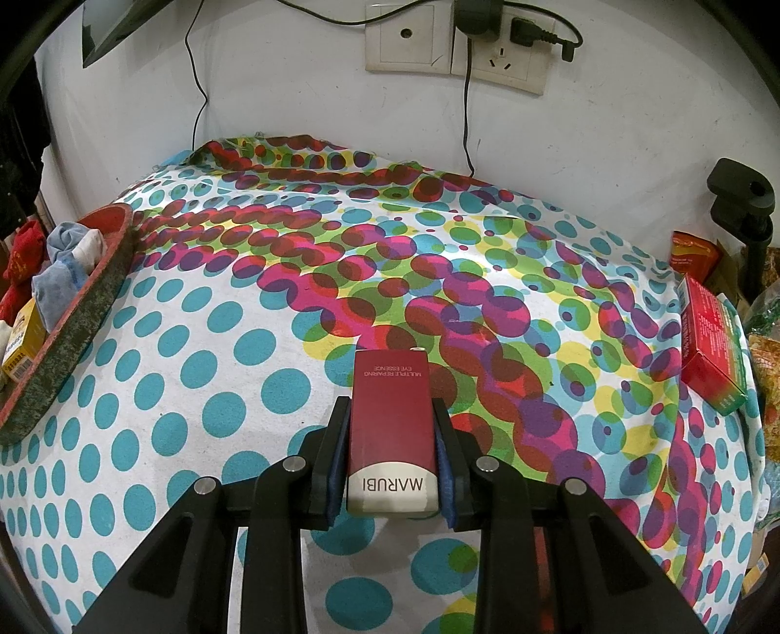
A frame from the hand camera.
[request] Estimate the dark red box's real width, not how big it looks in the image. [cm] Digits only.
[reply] 2.9
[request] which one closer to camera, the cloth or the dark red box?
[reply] dark red box
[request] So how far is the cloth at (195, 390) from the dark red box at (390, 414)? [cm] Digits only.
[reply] 10.5
